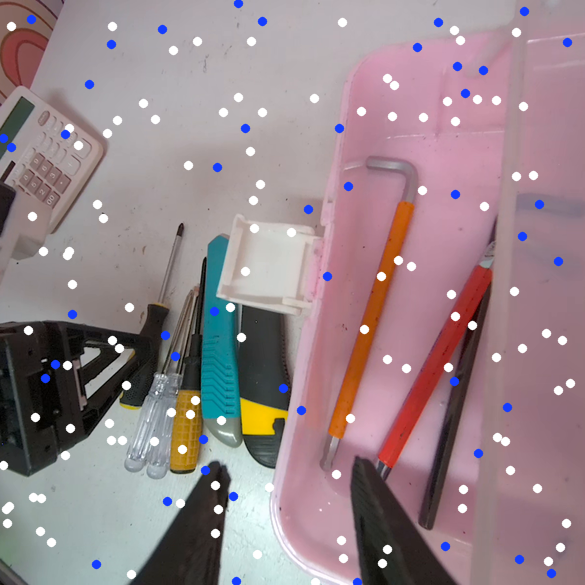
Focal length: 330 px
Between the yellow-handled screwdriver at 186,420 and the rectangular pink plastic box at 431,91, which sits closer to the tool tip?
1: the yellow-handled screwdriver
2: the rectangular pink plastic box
1
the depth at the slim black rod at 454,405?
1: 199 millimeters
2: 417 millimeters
1
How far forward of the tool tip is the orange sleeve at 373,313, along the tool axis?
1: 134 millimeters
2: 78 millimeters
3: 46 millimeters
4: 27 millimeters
1
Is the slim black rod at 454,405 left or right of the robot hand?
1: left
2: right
2
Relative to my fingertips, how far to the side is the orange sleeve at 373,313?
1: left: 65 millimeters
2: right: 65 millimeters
2
